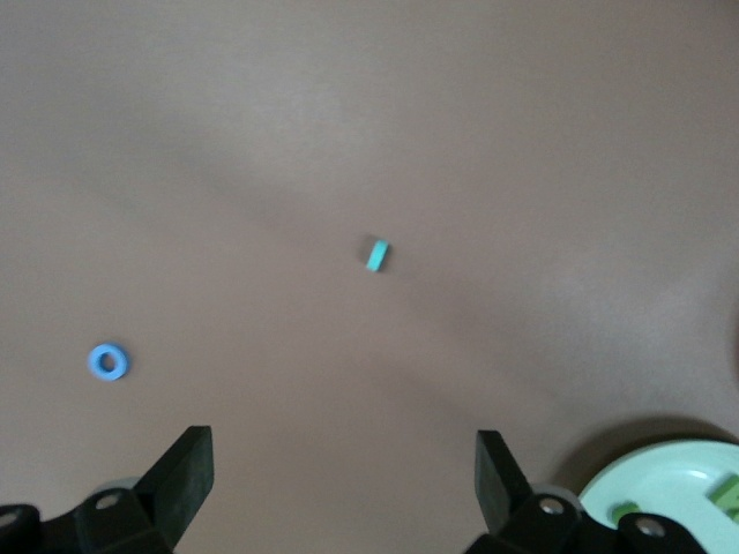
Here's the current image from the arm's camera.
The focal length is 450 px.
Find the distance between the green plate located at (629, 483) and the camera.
about 0.361 m

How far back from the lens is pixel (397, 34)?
about 0.325 m

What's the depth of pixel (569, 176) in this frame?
about 0.333 m

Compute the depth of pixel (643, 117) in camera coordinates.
about 0.324 m

